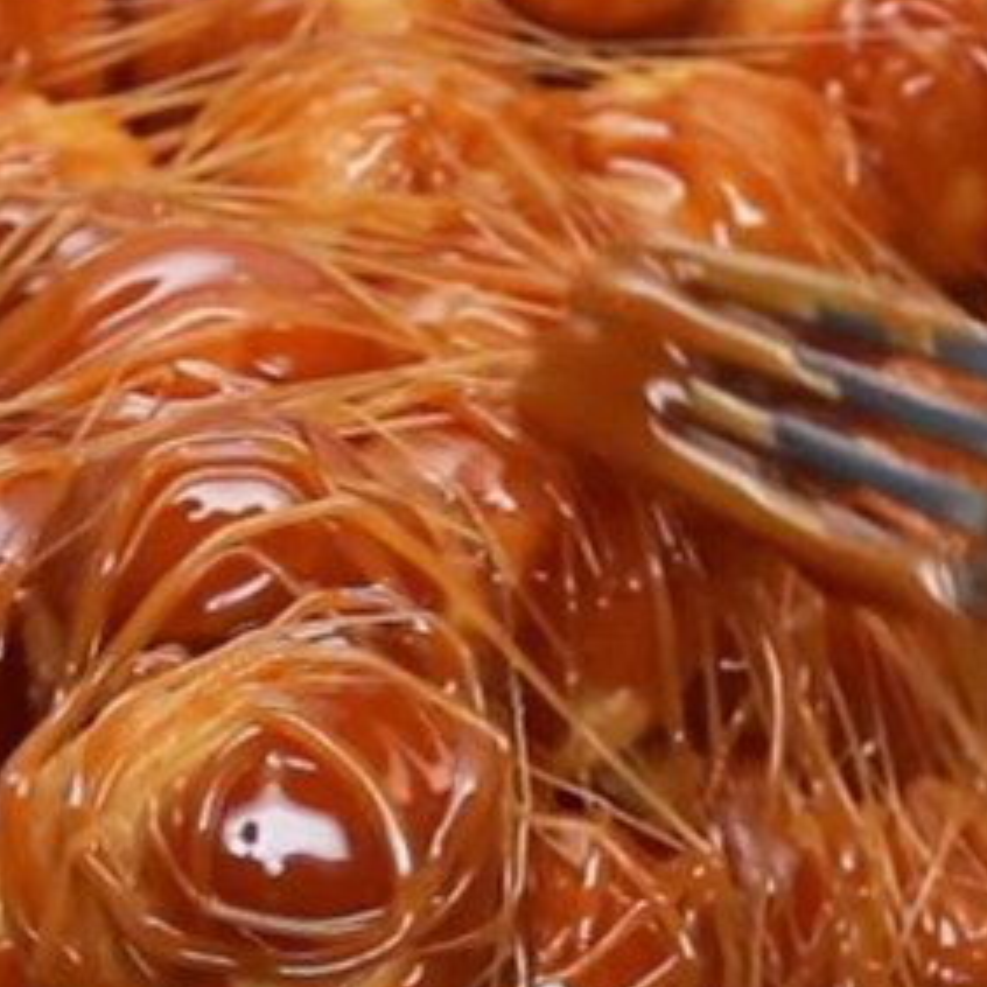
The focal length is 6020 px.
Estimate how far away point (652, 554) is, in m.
0.550
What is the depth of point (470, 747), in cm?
51.4
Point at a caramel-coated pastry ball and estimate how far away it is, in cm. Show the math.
Location: (264, 866)
Edges: (5, 883), (512, 852)
Apparent size = √((512 − 5)² + (883 − 852)²) = 508 px
Physical size ≈ 4.3 cm
Distance = focal length × physical size ÷ apparent size = 6020 × 4.3 ÷ 508 = 51.0 cm
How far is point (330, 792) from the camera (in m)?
0.505
